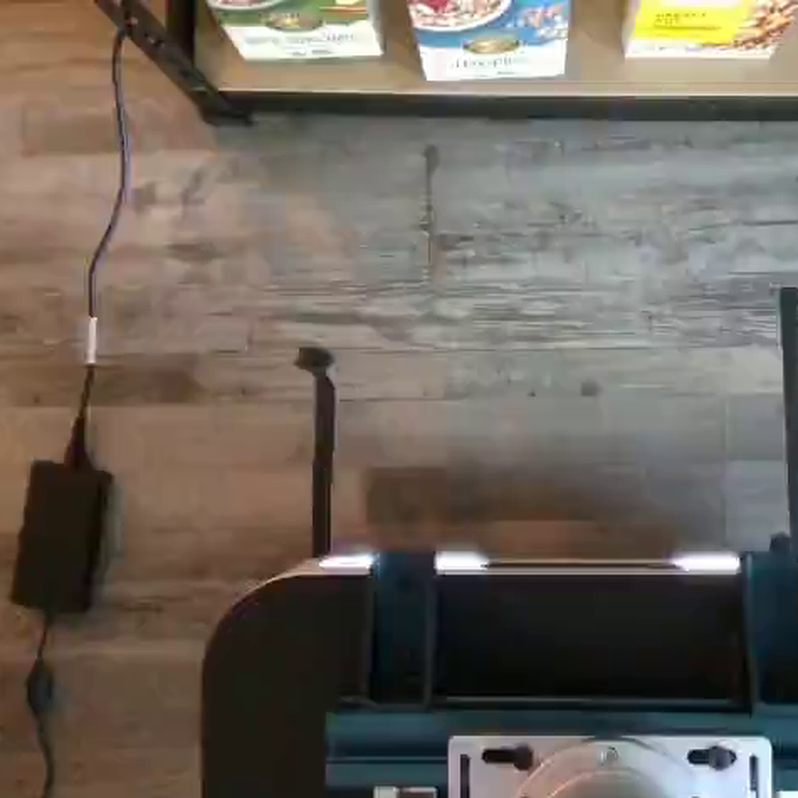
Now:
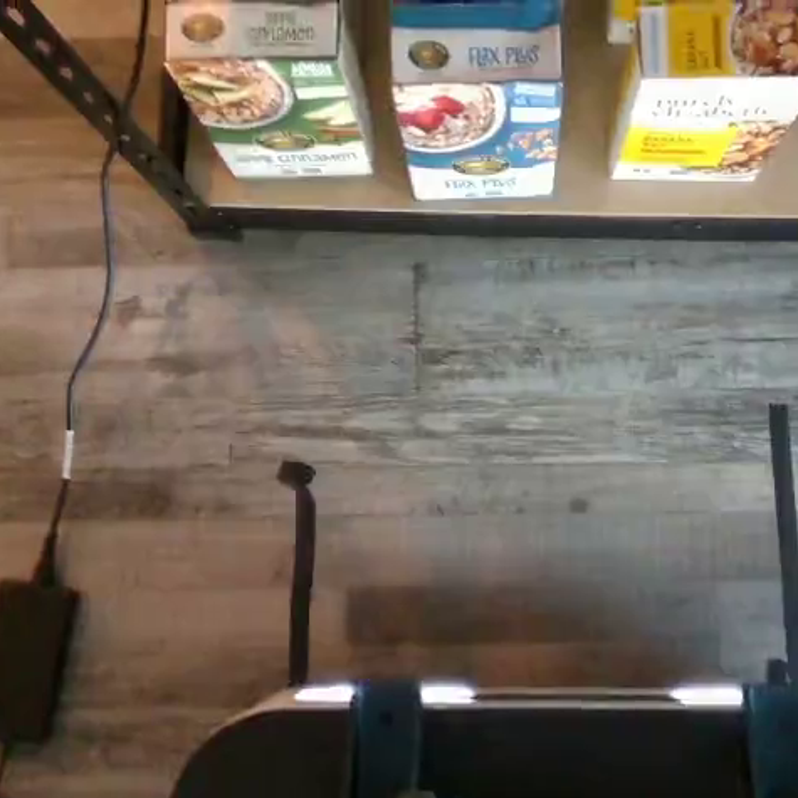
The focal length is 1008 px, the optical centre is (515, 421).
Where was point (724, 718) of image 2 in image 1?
[722, 582]
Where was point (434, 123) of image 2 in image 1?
[442, 0]
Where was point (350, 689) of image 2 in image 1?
[370, 557]
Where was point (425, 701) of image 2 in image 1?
[440, 568]
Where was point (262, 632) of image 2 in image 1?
[285, 510]
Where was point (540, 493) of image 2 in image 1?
[552, 377]
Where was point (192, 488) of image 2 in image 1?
[213, 373]
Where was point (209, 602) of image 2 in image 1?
[234, 482]
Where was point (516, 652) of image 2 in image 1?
[529, 530]
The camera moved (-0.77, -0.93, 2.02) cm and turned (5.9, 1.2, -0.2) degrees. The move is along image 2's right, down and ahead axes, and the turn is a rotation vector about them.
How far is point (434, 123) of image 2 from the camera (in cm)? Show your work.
In image 1: (442, 0)
Lens distortion: small
Without the rotation = (442, 0) rotated by (-5.9, -1.2, 0.2) degrees = (425, 116)
Disparity in x = 425 - 434 = -9 px, too small to triangulate
Estimated depth: about 77.4 cm
